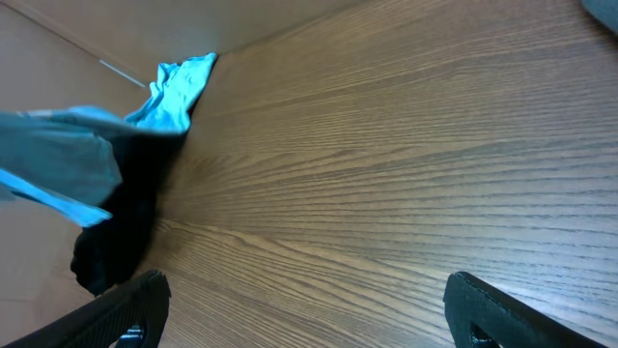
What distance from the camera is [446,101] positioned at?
0.325 m

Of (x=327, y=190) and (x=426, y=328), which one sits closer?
(x=426, y=328)

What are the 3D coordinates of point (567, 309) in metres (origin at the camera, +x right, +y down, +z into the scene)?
(0.176, 0.092, 0.209)

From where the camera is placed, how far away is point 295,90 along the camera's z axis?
0.486 m

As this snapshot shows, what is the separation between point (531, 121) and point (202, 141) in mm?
511

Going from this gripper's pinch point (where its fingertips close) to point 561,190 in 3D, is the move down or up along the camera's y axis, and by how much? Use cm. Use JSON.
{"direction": "up", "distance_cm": 2.1}

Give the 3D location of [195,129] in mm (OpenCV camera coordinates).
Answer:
(-223, -88, 631)

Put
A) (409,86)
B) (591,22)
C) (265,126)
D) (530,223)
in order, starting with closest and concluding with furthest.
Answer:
(530,223) → (591,22) → (409,86) → (265,126)

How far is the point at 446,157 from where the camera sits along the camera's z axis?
301 mm

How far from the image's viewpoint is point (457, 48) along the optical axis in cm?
34.2

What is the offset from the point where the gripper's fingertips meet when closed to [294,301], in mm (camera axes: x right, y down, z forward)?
(-13, 104, 243)

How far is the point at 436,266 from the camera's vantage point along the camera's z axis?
0.267 metres

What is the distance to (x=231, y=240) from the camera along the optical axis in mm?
436

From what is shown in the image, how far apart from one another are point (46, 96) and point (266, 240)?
0.797 metres

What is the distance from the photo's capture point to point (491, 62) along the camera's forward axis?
31.1 cm

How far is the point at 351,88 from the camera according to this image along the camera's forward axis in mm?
415

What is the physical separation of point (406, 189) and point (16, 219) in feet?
3.064

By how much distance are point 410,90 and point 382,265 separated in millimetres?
197

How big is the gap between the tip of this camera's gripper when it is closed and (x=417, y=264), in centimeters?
21.3

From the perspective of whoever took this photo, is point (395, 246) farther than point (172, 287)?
No

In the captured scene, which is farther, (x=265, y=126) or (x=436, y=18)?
(x=265, y=126)

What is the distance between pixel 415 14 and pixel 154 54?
64.2 centimetres

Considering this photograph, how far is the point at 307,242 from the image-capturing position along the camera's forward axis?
358 millimetres

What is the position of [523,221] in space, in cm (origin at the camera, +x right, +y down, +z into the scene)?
(17.0, 3.8, 24.2)

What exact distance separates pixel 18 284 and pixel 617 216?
1.108m

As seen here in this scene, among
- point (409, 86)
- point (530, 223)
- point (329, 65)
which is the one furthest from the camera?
point (329, 65)

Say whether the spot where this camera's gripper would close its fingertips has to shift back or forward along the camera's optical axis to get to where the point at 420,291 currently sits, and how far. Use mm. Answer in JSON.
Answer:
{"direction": "forward", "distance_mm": 172}
